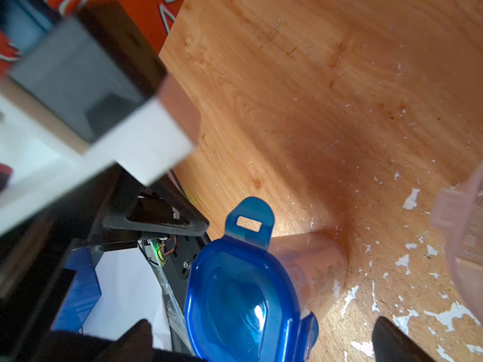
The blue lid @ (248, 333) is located 3.9 cm from the end effector's fingertips.
